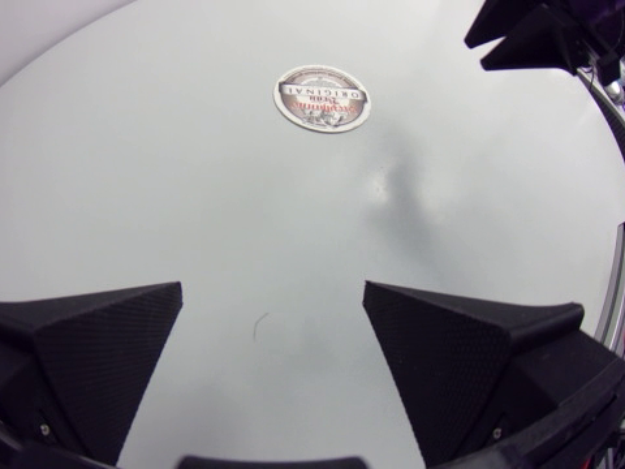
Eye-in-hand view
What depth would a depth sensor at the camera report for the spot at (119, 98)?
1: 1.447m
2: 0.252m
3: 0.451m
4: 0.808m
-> 2
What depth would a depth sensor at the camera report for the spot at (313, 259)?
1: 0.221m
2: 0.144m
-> 1
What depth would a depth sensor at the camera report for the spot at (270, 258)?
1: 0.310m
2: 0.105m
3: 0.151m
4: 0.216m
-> 4
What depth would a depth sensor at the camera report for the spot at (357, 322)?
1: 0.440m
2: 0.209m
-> 2
